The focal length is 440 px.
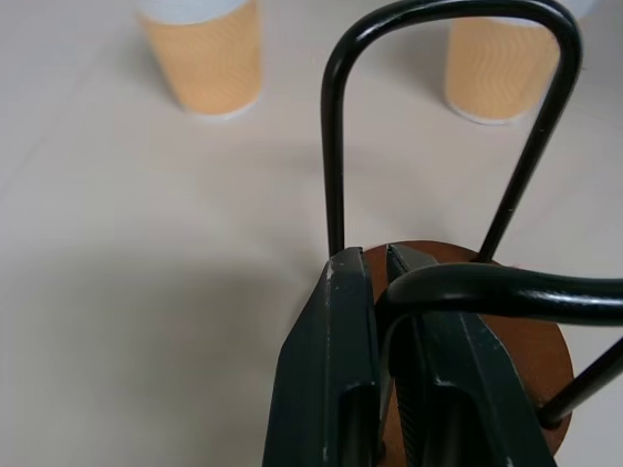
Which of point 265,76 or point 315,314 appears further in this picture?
point 265,76

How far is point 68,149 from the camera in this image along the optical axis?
0.265 metres

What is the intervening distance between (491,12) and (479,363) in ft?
0.223

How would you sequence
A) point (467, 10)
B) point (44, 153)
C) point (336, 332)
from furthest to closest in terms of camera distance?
point (44, 153), point (467, 10), point (336, 332)

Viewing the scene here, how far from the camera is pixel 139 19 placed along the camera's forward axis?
21.9 centimetres

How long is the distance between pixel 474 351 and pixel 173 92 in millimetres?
276

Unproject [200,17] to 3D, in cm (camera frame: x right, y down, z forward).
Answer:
(-5.4, -10.6, 21.3)

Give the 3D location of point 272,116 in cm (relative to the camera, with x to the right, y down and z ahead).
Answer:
(-2.4, -7.2, 27.0)

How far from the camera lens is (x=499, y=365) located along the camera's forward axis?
0.202 feet

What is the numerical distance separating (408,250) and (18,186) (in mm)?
247

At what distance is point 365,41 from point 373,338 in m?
0.062

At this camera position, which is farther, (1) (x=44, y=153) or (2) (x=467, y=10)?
(1) (x=44, y=153)

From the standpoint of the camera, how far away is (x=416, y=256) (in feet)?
0.283

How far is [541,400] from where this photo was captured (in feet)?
0.423

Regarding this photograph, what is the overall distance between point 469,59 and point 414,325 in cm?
20.6

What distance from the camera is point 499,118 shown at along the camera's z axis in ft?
0.830

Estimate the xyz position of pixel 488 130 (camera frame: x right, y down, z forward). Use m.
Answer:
(0.106, -0.062, 0.257)

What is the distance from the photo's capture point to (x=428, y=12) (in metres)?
0.087

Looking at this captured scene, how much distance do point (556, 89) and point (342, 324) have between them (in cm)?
8.3

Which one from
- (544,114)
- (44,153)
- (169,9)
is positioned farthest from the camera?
(44,153)

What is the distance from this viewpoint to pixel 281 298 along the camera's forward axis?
196 millimetres

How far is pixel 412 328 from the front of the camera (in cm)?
6.8
